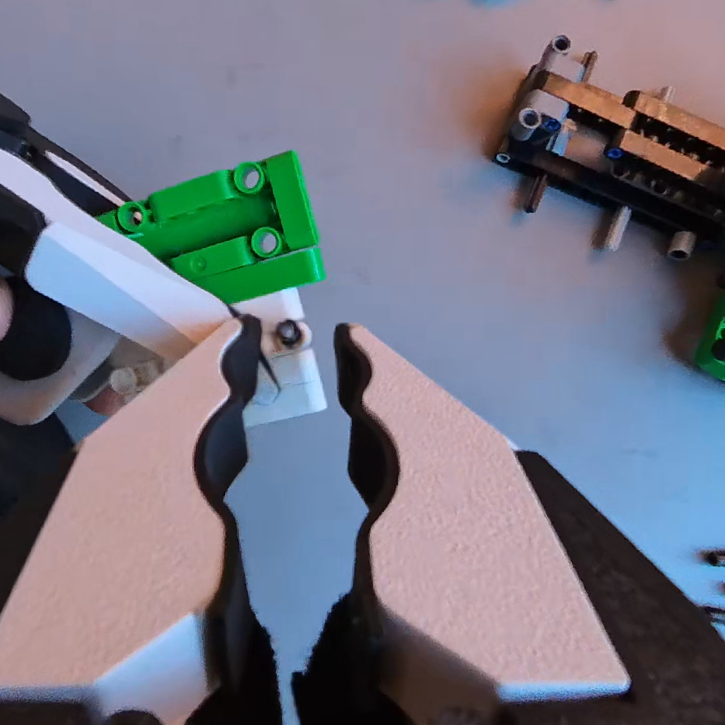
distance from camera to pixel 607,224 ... 247 millimeters
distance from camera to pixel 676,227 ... 243 millimeters
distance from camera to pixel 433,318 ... 231 millimeters
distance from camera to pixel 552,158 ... 239 millimeters
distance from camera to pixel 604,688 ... 64 millimeters
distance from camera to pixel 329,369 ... 222 millimeters
